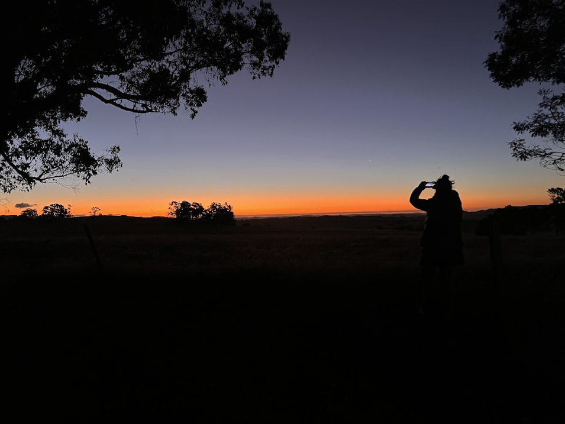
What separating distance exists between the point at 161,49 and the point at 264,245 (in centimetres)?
1662

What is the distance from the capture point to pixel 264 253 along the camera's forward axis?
63.5ft

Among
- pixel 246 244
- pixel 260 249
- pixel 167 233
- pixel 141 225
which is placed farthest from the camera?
pixel 141 225

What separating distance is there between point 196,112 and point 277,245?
577 inches

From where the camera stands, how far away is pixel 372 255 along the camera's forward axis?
18.3 metres

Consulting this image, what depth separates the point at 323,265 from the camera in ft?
38.4

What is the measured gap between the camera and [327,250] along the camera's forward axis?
829 inches

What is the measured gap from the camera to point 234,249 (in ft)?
72.8

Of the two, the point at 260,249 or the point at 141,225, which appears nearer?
the point at 260,249

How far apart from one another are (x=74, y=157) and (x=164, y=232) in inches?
1152

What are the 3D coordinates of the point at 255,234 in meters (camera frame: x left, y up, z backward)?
(2.84, -2.43, -38.76)

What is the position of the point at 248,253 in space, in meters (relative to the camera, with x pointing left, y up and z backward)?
(1.91, -2.33, -20.27)

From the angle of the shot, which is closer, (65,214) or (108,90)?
(108,90)

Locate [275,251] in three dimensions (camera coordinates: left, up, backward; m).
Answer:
(0.39, -2.23, -20.20)

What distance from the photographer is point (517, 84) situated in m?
10.8

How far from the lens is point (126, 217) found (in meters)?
66.4

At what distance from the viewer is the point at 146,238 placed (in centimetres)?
2943

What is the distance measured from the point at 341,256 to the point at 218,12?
11.5 meters

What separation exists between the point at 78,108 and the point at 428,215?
422 inches

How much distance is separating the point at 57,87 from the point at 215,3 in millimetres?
4757

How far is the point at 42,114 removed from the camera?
11.2 metres

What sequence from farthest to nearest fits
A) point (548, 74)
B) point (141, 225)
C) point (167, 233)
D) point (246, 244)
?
point (141, 225)
point (167, 233)
point (246, 244)
point (548, 74)
